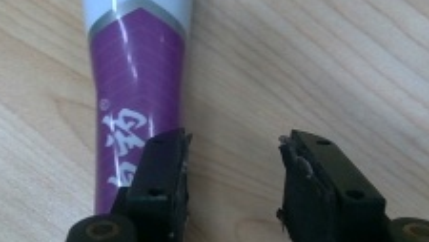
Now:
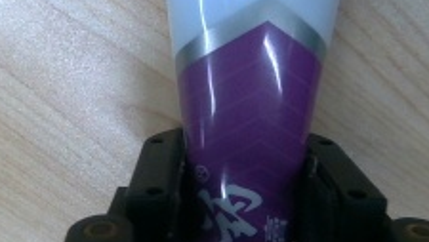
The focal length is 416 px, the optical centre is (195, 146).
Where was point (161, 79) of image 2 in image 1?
[80, 77]
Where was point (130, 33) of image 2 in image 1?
[53, 44]
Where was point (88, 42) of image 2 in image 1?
[28, 54]
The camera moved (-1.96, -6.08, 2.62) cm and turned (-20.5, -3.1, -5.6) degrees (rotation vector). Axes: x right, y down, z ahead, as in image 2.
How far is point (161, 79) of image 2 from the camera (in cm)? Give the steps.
In image 1: (80, 77)
Lens distortion: small
Without the rotation = (80, 77) rotated by (20.5, 3.1, 5.6) degrees = (106, -103)
Parallax in y = -103 - 79 = -182 px
Pixels from centre = -103 - 146 = -249 px
Depth = (focal length · move down - pixels from centre · move ahead) / parallax = (416 · (-6.08) - (-249) · 2.62) / (-182) = (-2529.28 - (-652.38)) / (-182) = -1876.9 / (-182) = 10.3 cm
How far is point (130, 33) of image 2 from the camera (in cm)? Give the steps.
In image 1: (53, 44)
Lens distortion: small
Without the rotation = (53, 44) rotated by (20.5, 3.1, 5.6) degrees = (75, -149)
Parallax in y = -149 - 33 = -182 px
Pixels from centre = -149 - 146 = -295 px
Depth = (focal length · move down - pixels from centre · move ahead) / parallax = (416 · (-6.08) - (-295) · 2.62) / (-182) = (-2529.28 - (-772.9)) / (-182) = -1756.38 / (-182) = 9.7 cm
